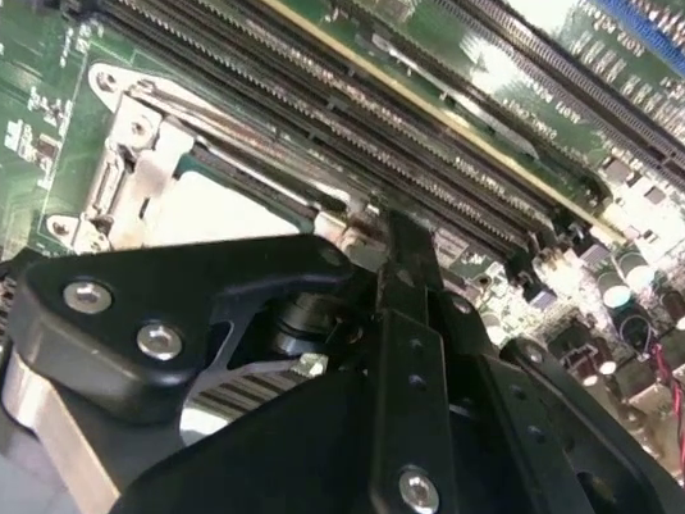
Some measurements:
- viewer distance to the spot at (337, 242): 15.7 centimetres
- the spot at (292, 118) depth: 13.9 centimetres
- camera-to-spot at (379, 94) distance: 13.3 centimetres
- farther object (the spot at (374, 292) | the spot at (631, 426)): The spot at (631, 426)
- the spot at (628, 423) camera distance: 17.1 centimetres
